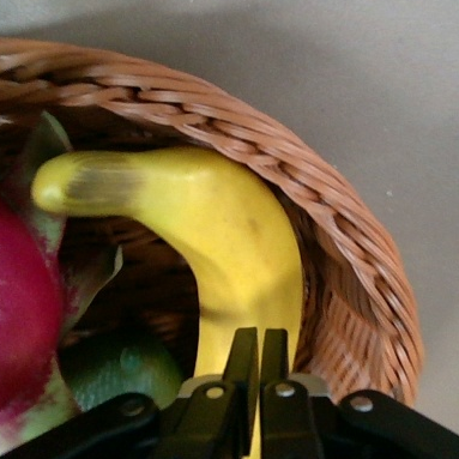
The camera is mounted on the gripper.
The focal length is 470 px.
Input: woven basket visible? Return a boolean.
Output: true
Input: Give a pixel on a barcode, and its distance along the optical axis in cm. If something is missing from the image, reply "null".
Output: null
Input: The yellow banana at [222, 231] is the target. How far do I shift sideways and vertically to align? If something is missing from the image, reply "null".
Output: Move 1.1 cm to the left and 4.7 cm up to align with the yellow banana at [222, 231].
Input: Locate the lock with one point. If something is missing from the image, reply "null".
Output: null
